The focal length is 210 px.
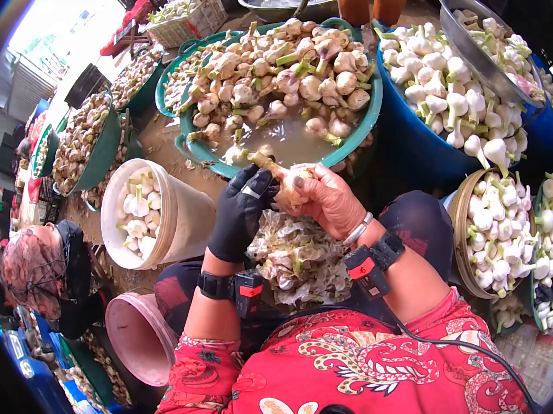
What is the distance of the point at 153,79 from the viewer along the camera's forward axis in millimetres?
929

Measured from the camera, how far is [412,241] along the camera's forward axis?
0.262 m

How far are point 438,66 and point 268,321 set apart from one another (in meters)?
0.711

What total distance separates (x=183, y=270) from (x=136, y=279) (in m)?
0.788

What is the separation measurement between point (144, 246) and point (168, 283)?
0.254m

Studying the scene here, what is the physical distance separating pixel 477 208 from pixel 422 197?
0.169m

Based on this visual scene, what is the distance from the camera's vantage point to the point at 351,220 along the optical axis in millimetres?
259

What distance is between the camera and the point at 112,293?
921mm

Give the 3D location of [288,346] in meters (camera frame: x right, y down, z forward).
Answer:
(0.012, 0.182, 0.233)

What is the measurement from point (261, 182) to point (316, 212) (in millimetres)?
101

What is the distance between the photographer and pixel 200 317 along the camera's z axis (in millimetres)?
261

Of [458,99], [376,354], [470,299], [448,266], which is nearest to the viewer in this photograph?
[376,354]

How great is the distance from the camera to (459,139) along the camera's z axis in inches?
12.93

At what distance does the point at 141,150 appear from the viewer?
96.4 centimetres

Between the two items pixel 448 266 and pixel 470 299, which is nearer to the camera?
pixel 448 266

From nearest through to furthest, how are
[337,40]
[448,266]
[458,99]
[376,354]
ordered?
[376,354] < [448,266] < [458,99] < [337,40]

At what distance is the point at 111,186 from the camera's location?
21.02 inches

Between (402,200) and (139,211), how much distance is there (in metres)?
0.643

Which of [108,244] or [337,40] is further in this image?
[108,244]

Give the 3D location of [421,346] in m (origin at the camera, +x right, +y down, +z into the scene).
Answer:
(0.160, 0.164, 0.159)

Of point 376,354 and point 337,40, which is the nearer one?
point 376,354

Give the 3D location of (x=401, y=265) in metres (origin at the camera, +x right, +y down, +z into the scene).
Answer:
(0.158, 0.077, 0.230)

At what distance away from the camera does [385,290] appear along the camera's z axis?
8.40 inches
